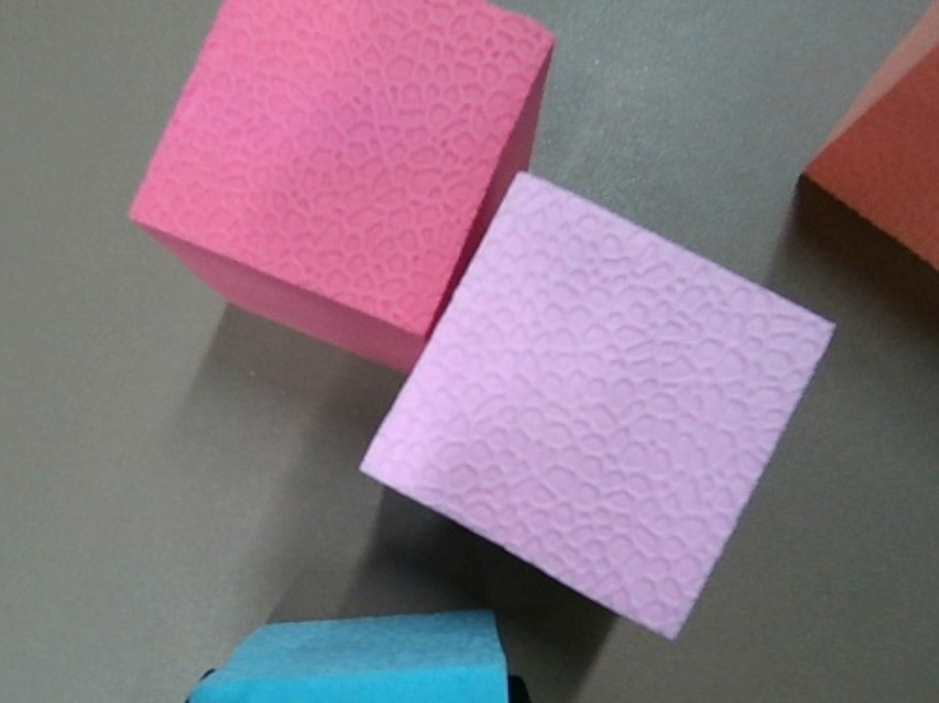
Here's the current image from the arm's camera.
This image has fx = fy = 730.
(1) Compared to 3 cm, is the pink block located at 593,411 wider? (Y/N)
Solution: Y
(2) From this vantage point, how far off is the orange block located at 913,158? No need to be exact.
Solution: 16 cm
(3) What's the length of the vector from the pink block located at 593,411 to the orange block located at 913,158? No need to be exact.
Solution: 10 cm
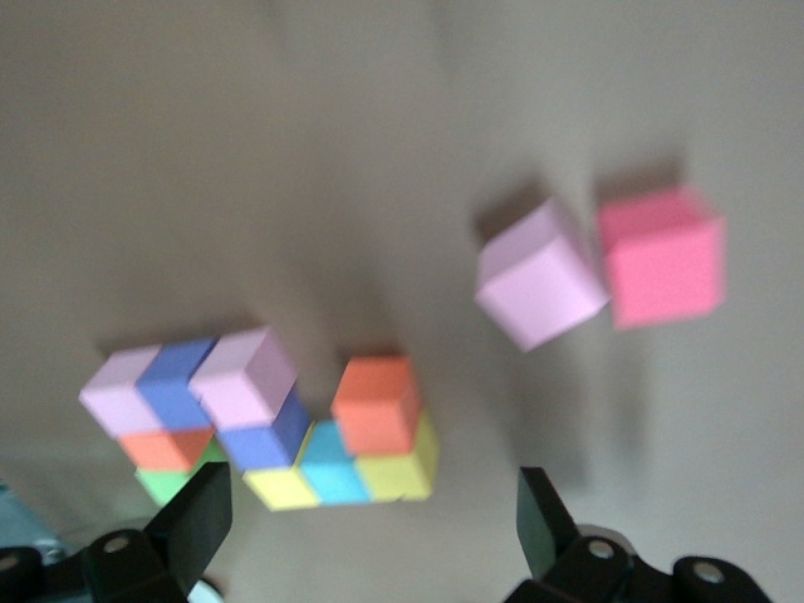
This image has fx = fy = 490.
(4) Compared to 3.6 cm, is the light pink block located at 244,382 wider? (Y/N)
Solution: Y
(5) From this vantage point, how far off is the light pink block located at 244,382? No need to be exact.
Solution: 42 cm
(6) What's the length of the vector from the orange block located at 378,401 to the light pink block located at 244,382? No need to be exact.
Solution: 12 cm
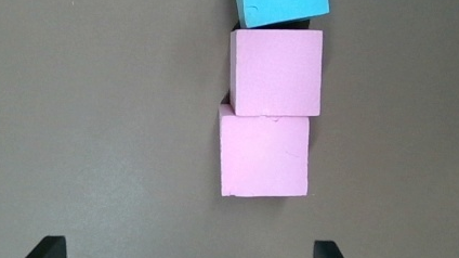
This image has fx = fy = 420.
(7) Compared to 4 cm, is the lilac-pink block located at 264,150 wider? (Y/N)
Solution: Y
(8) From this vantage point, how far off is the pink block located at 274,63? No need to be exact.
Solution: 29 cm
(9) What's the length of the vector from the pink block located at 274,63 to the lilac-pink block located at 264,150? No need to be exact.
Solution: 6 cm
